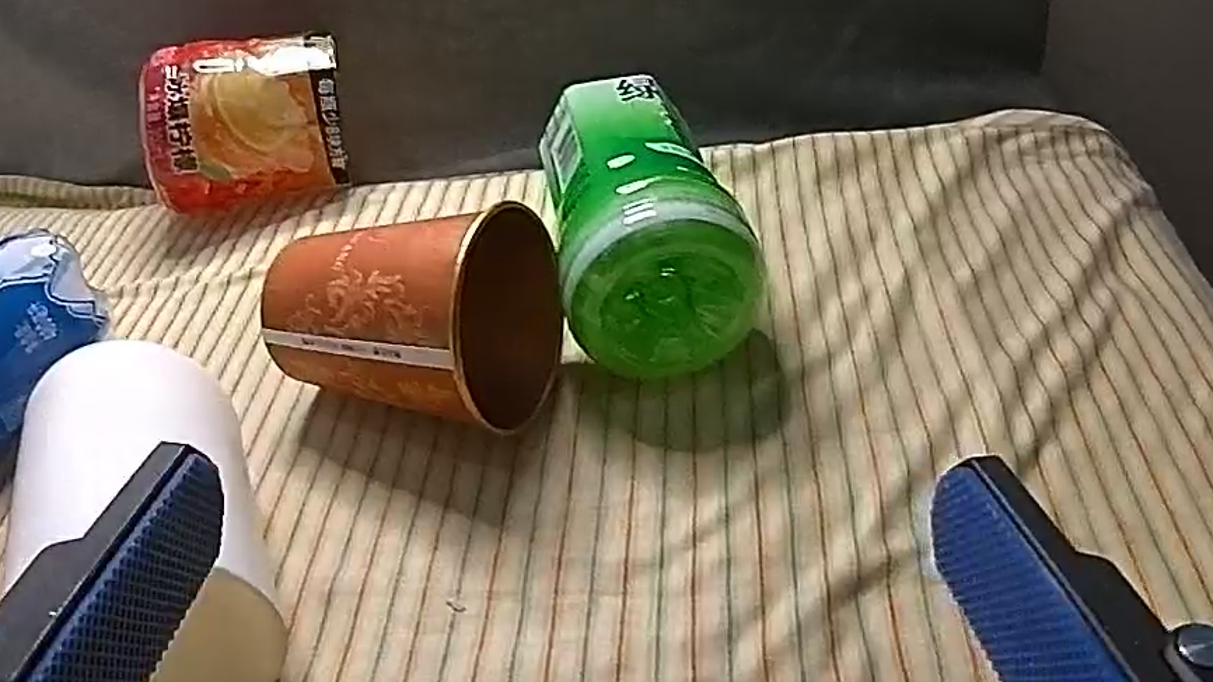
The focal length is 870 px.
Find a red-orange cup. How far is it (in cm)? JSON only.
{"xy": [437, 317], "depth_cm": 23.4}
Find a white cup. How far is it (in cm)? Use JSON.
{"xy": [111, 399], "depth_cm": 20.2}
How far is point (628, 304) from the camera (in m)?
0.26
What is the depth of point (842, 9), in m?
0.42
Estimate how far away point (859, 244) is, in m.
0.32
